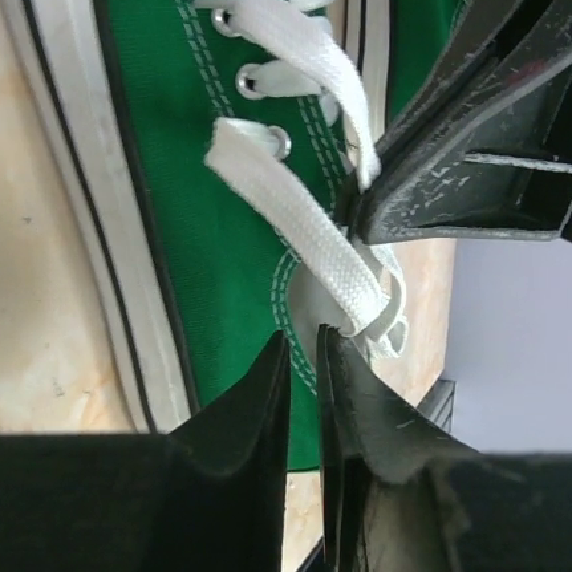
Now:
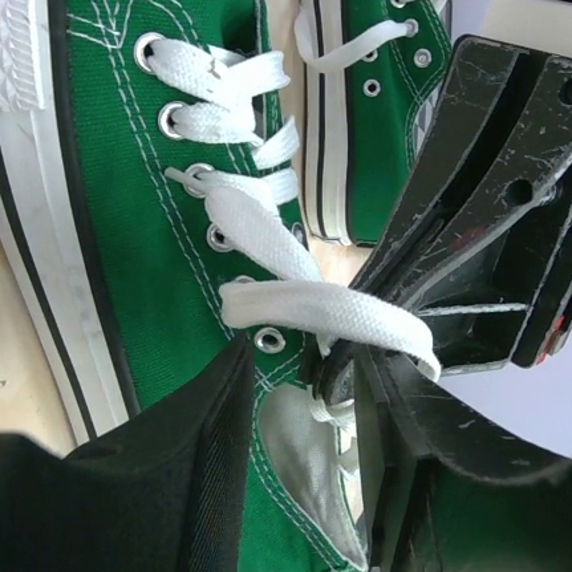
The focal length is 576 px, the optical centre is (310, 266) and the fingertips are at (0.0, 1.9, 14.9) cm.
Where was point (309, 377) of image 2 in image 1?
[346, 213]
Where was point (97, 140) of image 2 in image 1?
out of view
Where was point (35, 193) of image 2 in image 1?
[57, 7]
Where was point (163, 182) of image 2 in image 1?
[191, 15]
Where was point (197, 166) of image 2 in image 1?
[227, 0]
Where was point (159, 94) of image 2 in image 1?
out of view
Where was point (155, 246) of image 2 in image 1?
[182, 84]
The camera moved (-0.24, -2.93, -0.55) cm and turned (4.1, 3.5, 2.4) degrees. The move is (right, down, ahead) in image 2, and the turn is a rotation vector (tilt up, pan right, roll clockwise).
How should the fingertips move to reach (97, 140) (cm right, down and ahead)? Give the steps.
Same point in image 1: out of view, so can't triangulate
Depth by eye ≈ 13.5 cm
Right of the camera = (x - centre x) × depth / focal length = (97 - 310) × 13.5 / 576 = -5.0 cm
Down from the camera = (y - centre y) × depth / focal length = (140 - 266) × 13.5 / 576 = -3.0 cm
Offset = (right, down, depth) - fingertips = (-5.0, -3.0, 13.5) - (0.0, 1.9, 14.9) = (-5.0, -4.9, -1.4) cm
Is that point where the fingertips would close? no
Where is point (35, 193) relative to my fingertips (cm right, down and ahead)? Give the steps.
Same point in image 1: (57, 7)
Lens distortion: small
With the camera's turn undone = (57, 7) rotated by (-4.1, -3.5, -2.4) degrees = (12, 60)
Shift in y = 60 - 193 = -133 px
Pixels from centre = 60 - 266 = -206 px
Depth = (focal length × move down - pixels from centre × move ahead) / shift = (576 × (-2.93) - (-206) × (-0.55)) / (-133) = (-1687.68 - 113.3) / (-133) = -1800.98 / (-133) = 13.5 cm
Right of the camera = (x - centre x) × depth / focal length = (35 - 310) × 13.5 / 576 = -6.4 cm
Down from the camera = (y - centre y) × depth / focal length = (193 - 266) × 13.5 / 576 = -1.7 cm
Offset = (right, down, depth) - fingertips = (-6.4, -1.7, 13.5) - (0.0, 1.9, 14.9) = (-6.4, -3.6, -1.4) cm
Is that point where the fingertips would close? no
